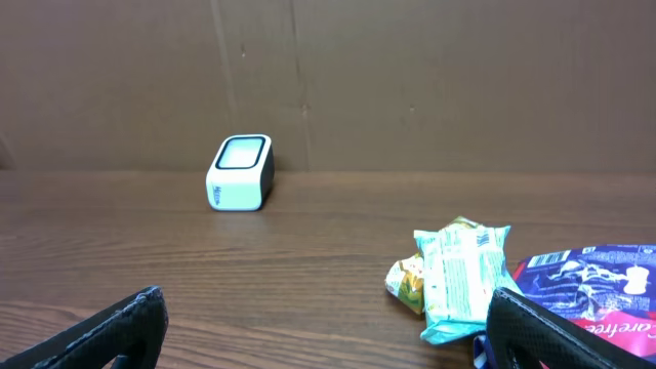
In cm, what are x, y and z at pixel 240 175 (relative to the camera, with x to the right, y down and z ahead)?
(-13.3, -1.1, 52.2)

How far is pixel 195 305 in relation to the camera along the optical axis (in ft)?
1.165

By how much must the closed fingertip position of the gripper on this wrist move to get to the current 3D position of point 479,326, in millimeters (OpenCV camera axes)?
(108, 66, 136)

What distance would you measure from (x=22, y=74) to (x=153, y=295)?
0.919 meters

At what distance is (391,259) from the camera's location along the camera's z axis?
399mm

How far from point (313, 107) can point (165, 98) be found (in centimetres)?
30.9

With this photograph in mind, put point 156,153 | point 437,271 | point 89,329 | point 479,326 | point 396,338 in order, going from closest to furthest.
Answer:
1. point 89,329
2. point 479,326
3. point 437,271
4. point 396,338
5. point 156,153

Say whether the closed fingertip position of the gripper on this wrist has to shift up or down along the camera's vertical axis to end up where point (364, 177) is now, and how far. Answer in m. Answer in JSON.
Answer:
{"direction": "up", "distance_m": 0.044}

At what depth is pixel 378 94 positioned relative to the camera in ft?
1.942

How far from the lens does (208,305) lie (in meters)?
0.354

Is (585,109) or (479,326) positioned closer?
(479,326)

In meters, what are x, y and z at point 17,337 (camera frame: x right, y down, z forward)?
(-0.310, 0.156, 0.334)

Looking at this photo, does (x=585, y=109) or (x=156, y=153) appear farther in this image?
(x=156, y=153)

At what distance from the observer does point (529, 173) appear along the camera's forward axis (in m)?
0.579

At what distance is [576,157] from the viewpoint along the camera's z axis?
56.9 centimetres

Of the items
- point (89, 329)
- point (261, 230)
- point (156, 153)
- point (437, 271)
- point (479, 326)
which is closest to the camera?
point (89, 329)

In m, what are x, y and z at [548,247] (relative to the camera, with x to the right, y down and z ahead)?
(0.269, 0.078, 0.396)

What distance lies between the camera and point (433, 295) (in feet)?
0.840

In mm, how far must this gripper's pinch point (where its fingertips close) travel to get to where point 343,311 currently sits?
257

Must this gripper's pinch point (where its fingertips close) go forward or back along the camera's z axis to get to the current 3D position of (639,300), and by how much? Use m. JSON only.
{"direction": "forward", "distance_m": 0.099}

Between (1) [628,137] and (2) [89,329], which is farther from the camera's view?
(1) [628,137]

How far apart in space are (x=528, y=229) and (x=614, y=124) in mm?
279

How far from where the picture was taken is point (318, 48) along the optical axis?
57.9cm

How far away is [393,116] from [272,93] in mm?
230

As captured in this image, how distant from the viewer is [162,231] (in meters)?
0.500

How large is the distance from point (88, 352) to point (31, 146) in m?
0.993

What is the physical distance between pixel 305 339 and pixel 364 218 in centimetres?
21.7
